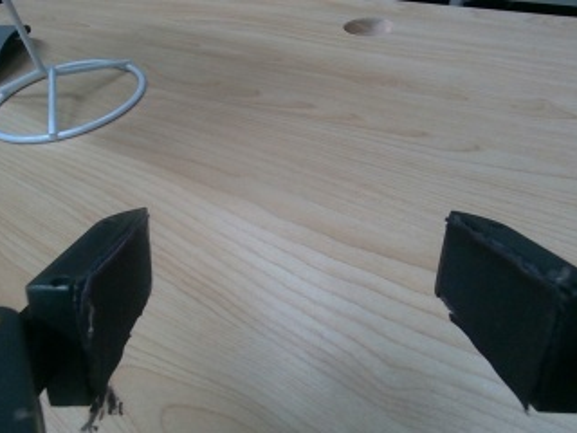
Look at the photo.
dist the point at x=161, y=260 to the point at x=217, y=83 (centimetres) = 19.4
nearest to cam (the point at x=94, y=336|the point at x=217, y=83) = point at x=94, y=336
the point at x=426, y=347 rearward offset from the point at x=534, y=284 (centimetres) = 9.3
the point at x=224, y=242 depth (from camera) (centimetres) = 20.7
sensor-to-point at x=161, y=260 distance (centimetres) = 19.9
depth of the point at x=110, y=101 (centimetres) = 32.2
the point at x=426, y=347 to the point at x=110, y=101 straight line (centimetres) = 30.1
